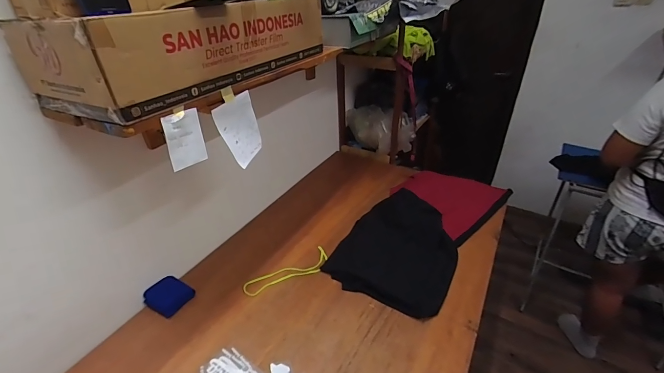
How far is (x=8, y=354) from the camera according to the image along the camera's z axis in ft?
2.529

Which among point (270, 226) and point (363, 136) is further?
point (363, 136)

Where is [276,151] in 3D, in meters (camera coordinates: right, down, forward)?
(-0.257, -0.163, 1.510)

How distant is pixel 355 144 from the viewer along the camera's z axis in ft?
6.117

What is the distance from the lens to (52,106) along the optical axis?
62.4cm

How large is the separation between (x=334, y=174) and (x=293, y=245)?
592 millimetres

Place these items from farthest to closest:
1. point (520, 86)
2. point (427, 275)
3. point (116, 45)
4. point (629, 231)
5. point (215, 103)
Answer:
point (520, 86) > point (629, 231) > point (427, 275) > point (215, 103) > point (116, 45)

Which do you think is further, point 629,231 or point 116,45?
point 629,231

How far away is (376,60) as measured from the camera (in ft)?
5.165

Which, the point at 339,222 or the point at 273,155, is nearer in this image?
the point at 339,222

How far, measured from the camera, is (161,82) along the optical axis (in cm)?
55.8

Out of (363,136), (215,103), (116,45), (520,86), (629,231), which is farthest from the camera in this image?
(520,86)

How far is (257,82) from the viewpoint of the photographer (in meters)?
0.764

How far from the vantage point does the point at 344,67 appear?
168.0 centimetres

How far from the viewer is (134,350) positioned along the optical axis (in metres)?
0.899

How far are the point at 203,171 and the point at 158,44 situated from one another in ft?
2.216

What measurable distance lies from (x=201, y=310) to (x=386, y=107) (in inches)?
56.37

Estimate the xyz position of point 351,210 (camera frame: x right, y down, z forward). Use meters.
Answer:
(0.083, 0.104, 1.439)

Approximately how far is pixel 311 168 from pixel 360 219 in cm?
56.1

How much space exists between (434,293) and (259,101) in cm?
97.9

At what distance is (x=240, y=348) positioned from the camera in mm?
898

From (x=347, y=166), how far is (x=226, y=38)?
46.79 inches

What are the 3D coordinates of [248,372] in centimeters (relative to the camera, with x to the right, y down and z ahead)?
(-21.7, 48.3, 84.7)
